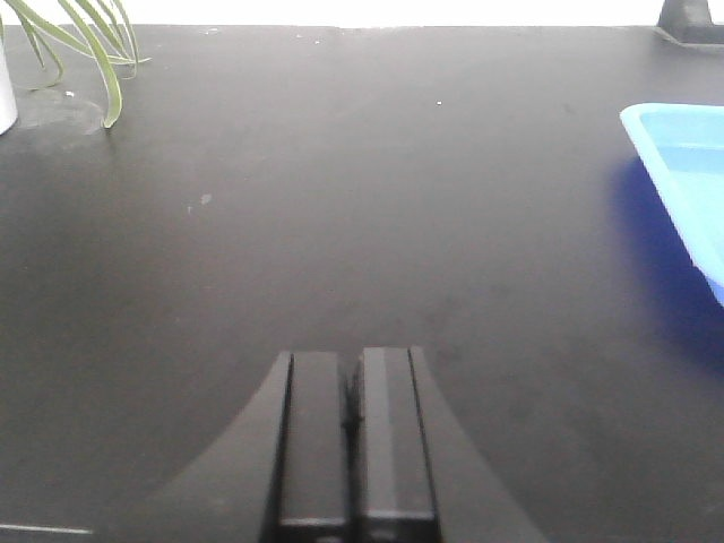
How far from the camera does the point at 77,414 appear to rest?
27.1cm

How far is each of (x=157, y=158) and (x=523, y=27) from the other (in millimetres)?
542

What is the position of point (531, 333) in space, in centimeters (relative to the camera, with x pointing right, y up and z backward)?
(10.0, -4.8, -30.8)

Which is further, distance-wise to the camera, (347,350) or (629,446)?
(347,350)

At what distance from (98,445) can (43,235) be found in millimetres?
198

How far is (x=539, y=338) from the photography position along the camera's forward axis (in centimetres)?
30.4

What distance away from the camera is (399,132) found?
0.52 meters

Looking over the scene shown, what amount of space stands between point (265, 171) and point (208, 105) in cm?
16.1

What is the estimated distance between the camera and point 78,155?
0.49m

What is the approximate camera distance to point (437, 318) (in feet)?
1.05

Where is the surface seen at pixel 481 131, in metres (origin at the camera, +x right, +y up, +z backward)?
(0.122, 0.106, -0.515)

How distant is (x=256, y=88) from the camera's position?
61.7 centimetres

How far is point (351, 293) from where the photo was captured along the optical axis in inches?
13.33

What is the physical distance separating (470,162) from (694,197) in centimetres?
16.6

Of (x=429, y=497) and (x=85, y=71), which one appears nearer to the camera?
(x=429, y=497)

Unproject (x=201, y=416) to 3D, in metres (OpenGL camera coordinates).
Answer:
(-0.070, -0.081, -0.268)

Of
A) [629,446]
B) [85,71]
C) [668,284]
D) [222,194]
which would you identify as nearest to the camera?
[629,446]

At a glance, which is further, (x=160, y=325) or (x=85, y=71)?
(x=85, y=71)

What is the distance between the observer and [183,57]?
0.70 metres

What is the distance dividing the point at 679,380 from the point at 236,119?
1.417ft

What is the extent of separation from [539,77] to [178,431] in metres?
0.54

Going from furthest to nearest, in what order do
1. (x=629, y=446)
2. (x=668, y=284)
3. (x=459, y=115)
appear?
(x=459, y=115) > (x=668, y=284) > (x=629, y=446)

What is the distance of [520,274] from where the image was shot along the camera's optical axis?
35.0 cm
